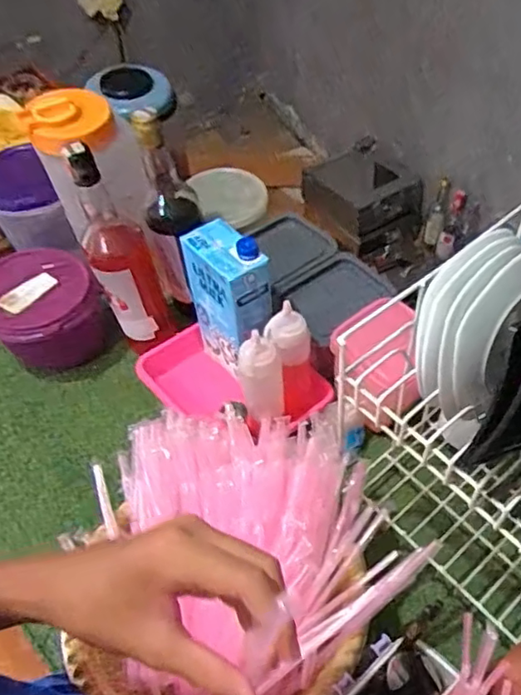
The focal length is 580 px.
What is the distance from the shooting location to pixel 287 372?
2.396 ft

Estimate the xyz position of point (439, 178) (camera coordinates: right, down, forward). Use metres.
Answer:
(0.601, -0.539, 1.978)

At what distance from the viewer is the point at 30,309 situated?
0.81 m

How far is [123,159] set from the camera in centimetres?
75.9

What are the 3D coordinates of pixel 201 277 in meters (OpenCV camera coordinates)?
(-0.064, -0.075, 0.742)

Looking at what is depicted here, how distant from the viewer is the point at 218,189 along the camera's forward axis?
91.3 centimetres

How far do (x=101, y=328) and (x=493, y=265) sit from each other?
0.71 m

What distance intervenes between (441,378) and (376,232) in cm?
177.4

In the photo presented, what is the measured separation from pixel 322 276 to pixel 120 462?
0.38 m

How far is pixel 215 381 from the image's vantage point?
0.88 m

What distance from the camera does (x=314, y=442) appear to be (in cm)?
51.7

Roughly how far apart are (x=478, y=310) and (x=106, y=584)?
0.31 m

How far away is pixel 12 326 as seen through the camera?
81.4 centimetres

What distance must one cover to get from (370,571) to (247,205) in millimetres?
563

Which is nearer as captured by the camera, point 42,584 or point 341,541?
point 42,584

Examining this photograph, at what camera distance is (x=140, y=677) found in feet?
1.71

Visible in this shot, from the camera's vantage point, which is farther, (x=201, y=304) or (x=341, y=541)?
(x=201, y=304)

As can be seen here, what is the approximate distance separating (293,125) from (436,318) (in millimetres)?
2484

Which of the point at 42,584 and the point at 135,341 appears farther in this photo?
the point at 135,341

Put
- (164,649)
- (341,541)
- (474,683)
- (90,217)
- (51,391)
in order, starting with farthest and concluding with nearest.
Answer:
(51,391)
(90,217)
(341,541)
(474,683)
(164,649)

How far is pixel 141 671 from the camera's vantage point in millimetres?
521

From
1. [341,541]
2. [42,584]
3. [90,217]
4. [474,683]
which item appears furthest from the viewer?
[90,217]

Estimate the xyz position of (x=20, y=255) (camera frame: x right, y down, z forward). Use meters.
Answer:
(-0.313, -0.110, 0.885)
